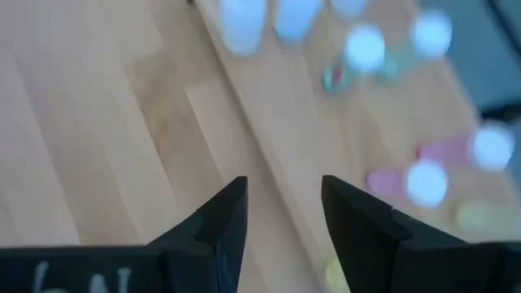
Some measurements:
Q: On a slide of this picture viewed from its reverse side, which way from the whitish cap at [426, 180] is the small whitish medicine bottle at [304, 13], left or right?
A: right
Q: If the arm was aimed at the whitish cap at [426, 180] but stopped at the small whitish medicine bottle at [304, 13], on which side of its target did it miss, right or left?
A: left
